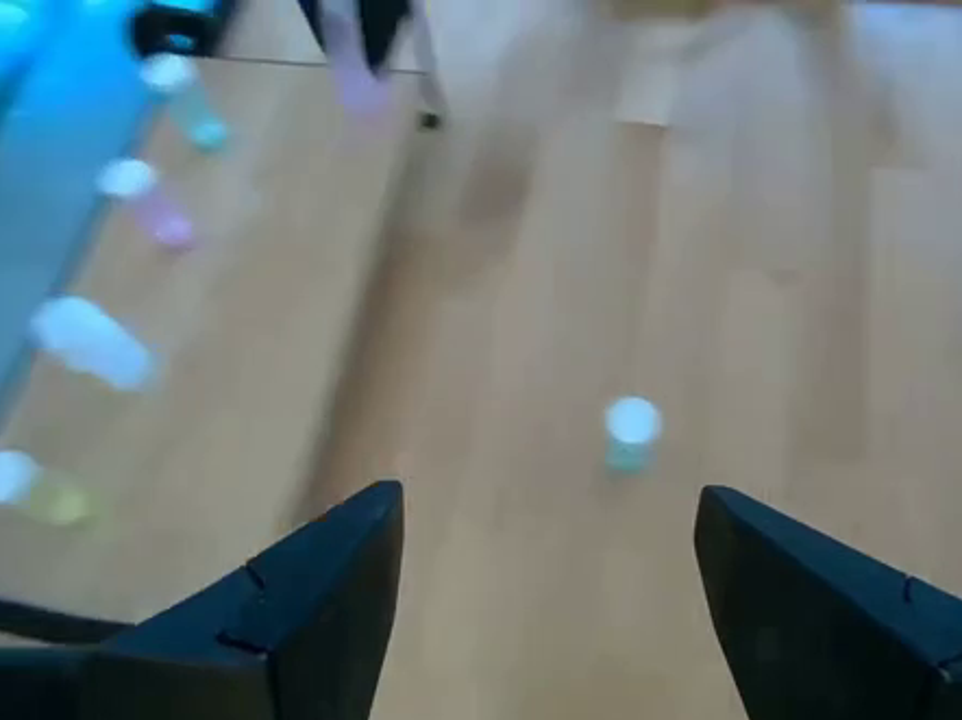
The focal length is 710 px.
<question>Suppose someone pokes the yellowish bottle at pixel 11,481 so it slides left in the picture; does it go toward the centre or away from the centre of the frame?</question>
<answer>away from the centre</answer>
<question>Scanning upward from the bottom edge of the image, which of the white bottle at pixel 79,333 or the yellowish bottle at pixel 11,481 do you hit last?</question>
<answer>the white bottle</answer>
